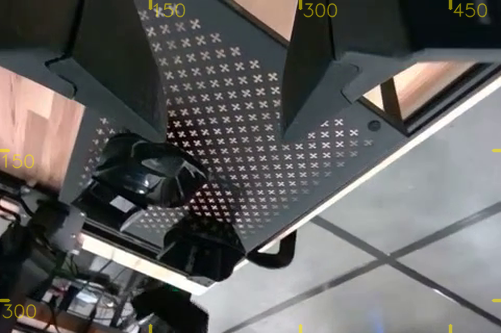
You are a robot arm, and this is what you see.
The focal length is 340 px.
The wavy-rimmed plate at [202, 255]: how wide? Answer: Approximately 9.5 cm.
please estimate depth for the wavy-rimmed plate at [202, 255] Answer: The depth is 41.3 cm.
